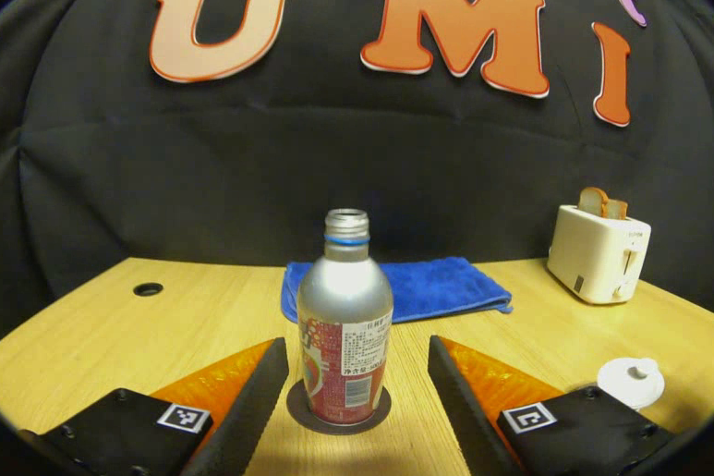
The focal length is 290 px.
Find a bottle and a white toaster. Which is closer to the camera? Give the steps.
Bottle: at (343, 297), depth ≈ 14.9 cm
White toaster: at (598, 246), depth ≈ 37.1 cm
Depths: 14.9 < 37.1
Closer: bottle
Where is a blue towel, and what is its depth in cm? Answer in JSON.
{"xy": [441, 287], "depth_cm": 43.8}
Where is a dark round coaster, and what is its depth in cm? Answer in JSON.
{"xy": [297, 396], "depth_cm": 21.4}
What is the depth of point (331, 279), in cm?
15.4
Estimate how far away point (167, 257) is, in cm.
48.0
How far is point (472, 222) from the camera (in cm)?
51.7
